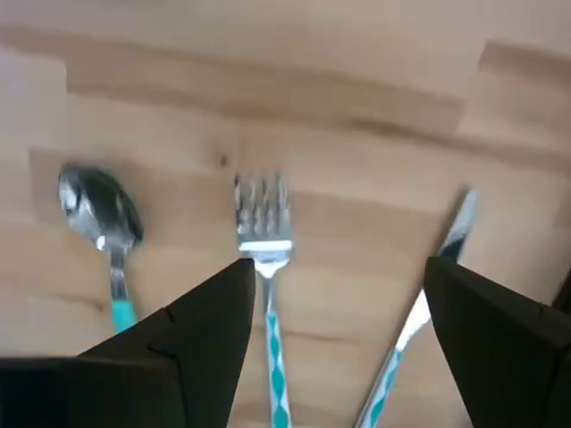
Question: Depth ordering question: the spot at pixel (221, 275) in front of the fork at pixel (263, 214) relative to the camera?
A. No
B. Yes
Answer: B.

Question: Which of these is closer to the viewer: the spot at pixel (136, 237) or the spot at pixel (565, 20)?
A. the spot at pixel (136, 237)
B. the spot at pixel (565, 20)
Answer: B.

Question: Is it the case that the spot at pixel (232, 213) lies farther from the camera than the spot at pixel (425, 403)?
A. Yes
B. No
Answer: B.

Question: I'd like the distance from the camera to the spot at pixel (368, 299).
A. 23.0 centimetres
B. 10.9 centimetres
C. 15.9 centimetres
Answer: A.

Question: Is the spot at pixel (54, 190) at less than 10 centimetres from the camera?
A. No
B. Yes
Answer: A.

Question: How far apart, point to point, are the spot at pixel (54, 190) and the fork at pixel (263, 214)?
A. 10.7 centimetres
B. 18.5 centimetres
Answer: A.

